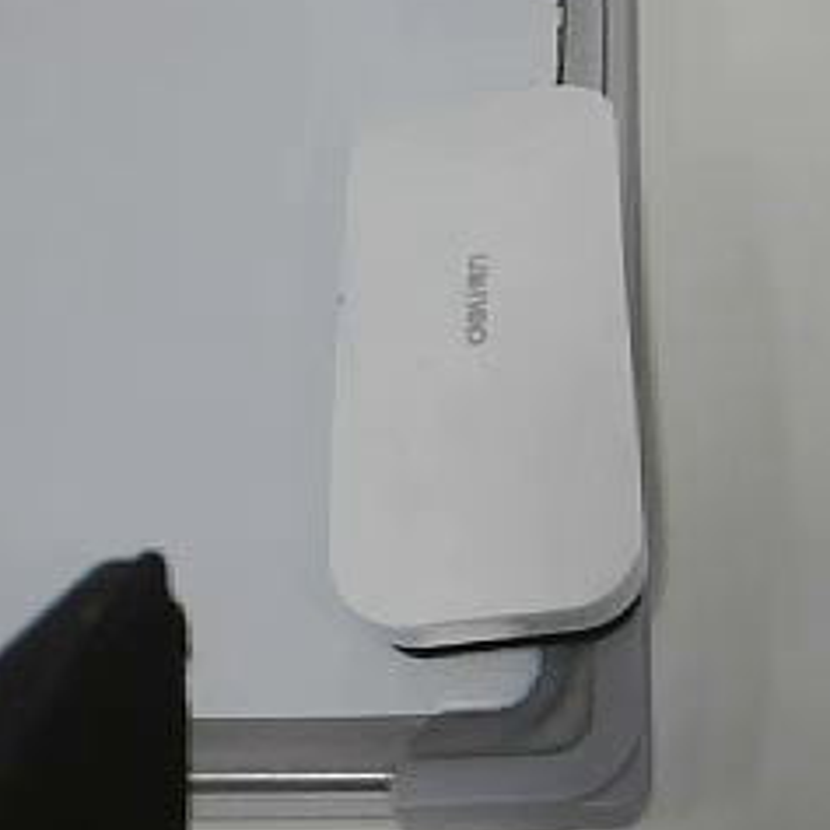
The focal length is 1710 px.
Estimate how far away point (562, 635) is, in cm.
33.3
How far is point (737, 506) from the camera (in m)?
0.363
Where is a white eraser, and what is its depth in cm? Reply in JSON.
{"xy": [488, 520], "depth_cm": 31.8}
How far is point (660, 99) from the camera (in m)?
0.430
